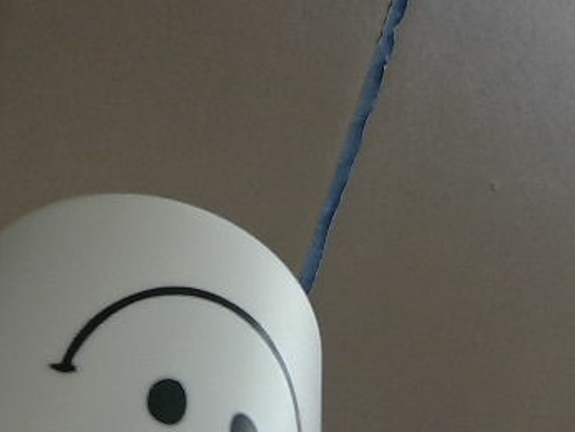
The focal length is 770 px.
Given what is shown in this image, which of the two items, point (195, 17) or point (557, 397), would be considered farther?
point (557, 397)

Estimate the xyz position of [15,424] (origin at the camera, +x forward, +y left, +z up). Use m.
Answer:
(0.093, 0.033, -0.025)

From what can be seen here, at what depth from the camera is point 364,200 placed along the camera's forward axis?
35.5 centimetres

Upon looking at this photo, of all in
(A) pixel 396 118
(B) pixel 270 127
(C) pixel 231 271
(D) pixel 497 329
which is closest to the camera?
(C) pixel 231 271

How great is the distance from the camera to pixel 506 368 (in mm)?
477

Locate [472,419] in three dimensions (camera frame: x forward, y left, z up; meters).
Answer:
(0.478, -0.111, -0.122)

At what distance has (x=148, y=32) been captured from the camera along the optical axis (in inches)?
10.34

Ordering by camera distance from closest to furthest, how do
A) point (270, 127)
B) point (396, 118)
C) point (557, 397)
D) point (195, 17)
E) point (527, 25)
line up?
point (195, 17)
point (270, 127)
point (396, 118)
point (527, 25)
point (557, 397)

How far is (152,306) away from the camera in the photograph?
114mm

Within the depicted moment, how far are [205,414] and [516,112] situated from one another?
0.326m

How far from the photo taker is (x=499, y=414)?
19.41 inches

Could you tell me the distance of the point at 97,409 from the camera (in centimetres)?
9.7

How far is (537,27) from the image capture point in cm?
37.8

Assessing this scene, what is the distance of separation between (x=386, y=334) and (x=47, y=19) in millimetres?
239

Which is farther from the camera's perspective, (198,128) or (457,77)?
(457,77)

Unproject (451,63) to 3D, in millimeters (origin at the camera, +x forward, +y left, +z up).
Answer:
(355, -75, 70)

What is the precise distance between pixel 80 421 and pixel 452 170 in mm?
311

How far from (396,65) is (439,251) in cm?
11.0

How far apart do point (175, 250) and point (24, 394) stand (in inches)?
1.44

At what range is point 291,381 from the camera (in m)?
0.125

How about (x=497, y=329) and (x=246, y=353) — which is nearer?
(x=246, y=353)

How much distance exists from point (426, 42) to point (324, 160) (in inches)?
2.73

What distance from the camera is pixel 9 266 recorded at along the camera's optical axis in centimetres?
12.1
